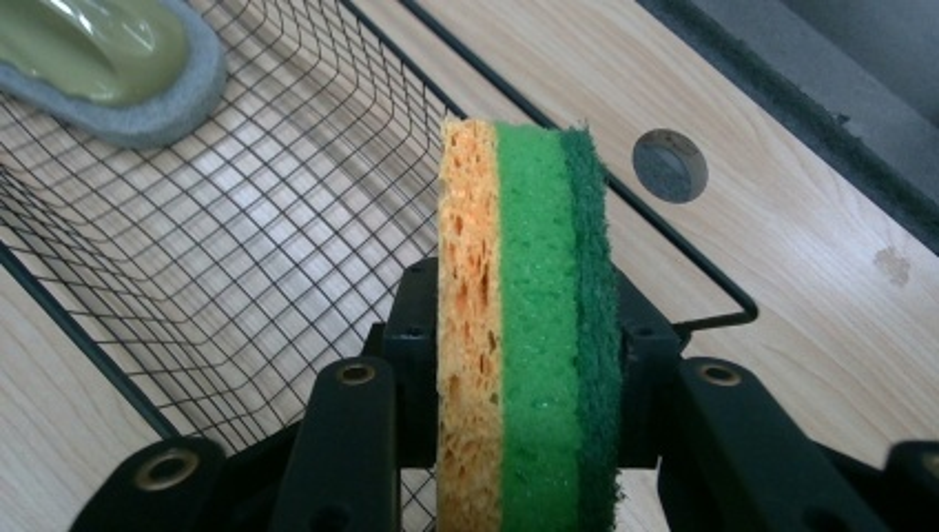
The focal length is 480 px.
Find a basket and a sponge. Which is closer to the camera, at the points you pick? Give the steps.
Basket: at (209, 253), depth ≈ 23.2 cm
Sponge: at (530, 382), depth ≈ 6.6 cm
Depths: 6.6 < 23.2
Closer: sponge
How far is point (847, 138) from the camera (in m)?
1.103
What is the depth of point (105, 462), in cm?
20.0
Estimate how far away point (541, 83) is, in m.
0.291
